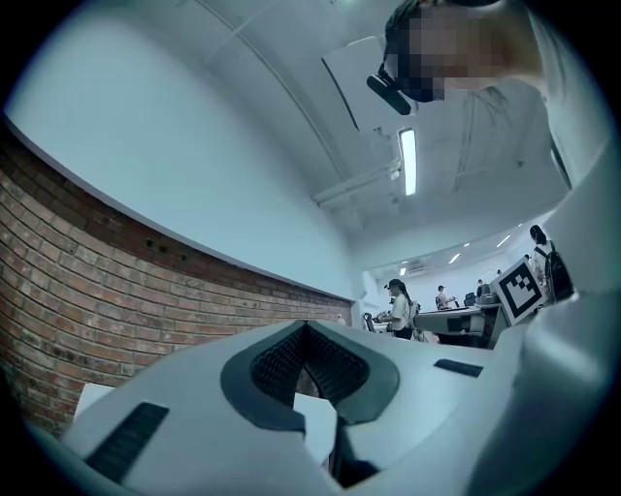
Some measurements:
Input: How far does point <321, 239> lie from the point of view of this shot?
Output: The z-distance from the camera to point <321, 239> is 7.3 ft.
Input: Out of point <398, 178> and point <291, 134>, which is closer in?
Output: Of point <398, 178> and point <291, 134>, the lower depth value goes to point <291, 134>.
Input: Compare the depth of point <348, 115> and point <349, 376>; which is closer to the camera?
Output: When point <348, 115> and point <349, 376> are compared by distance to the camera, the closer is point <349, 376>.
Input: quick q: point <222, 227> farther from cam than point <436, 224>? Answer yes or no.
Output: No.
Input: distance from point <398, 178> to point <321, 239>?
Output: Measured point to point, point <398, 178> and point <321, 239> are 6.3 ft apart.
